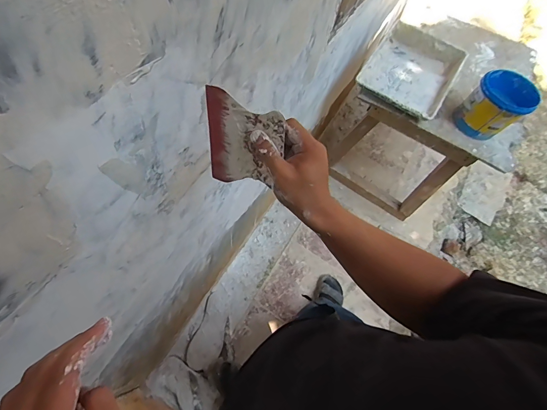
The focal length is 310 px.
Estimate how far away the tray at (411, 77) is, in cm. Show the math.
Edge pixels: (374, 51), (449, 90)
Physical span ~ 30.5 cm
Span in pixels = sqrt((449 - 374)**2 + (90 - 51)**2) = 85 px
Depth = focal length * physical span / span in pixels = 310 * 30.5 / 85 = 111.2 cm
